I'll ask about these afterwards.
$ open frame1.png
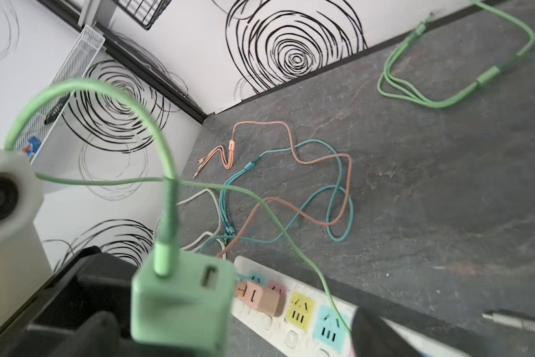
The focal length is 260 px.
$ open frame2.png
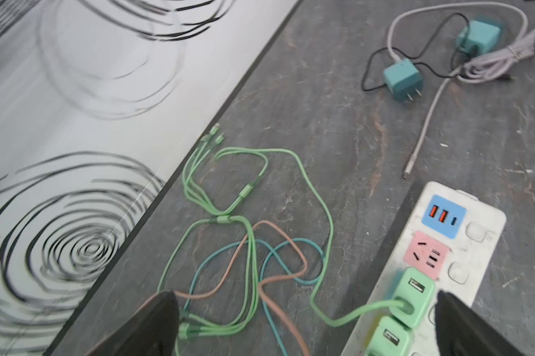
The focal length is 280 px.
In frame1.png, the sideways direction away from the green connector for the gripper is right.
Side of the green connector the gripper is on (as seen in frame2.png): left
